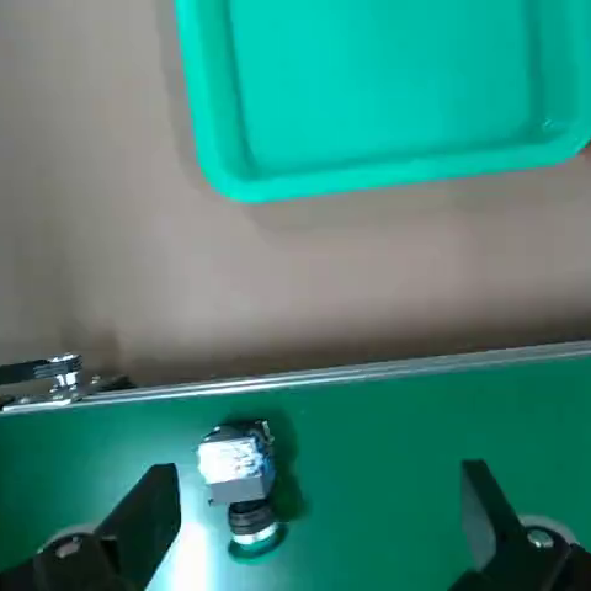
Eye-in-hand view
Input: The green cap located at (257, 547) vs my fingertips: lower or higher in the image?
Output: lower
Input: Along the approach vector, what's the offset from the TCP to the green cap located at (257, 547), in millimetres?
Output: 126
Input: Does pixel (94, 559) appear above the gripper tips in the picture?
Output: no
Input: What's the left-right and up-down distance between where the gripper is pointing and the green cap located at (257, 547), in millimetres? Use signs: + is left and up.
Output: +49, -116
